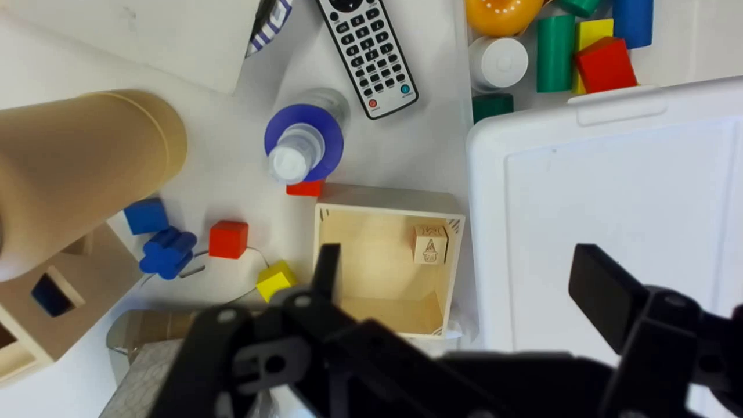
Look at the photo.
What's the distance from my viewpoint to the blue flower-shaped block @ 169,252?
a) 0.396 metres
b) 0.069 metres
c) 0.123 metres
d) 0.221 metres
a
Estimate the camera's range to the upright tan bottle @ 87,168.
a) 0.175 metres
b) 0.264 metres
b
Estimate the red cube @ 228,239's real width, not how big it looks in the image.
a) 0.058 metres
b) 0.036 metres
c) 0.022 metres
b
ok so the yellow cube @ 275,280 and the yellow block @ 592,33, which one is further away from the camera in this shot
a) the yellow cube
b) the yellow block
a
